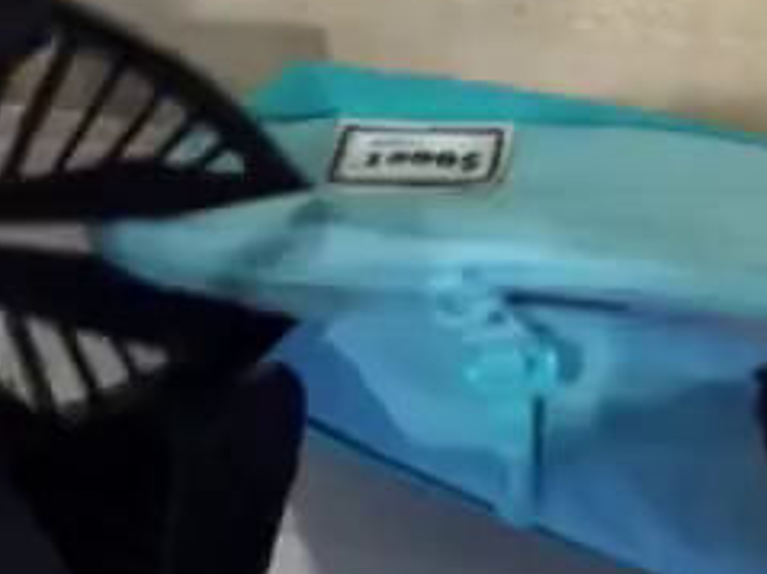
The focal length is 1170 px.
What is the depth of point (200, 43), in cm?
27.5
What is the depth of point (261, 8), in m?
0.272
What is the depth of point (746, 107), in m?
0.259
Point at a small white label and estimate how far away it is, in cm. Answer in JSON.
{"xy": [389, 152], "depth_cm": 22.4}
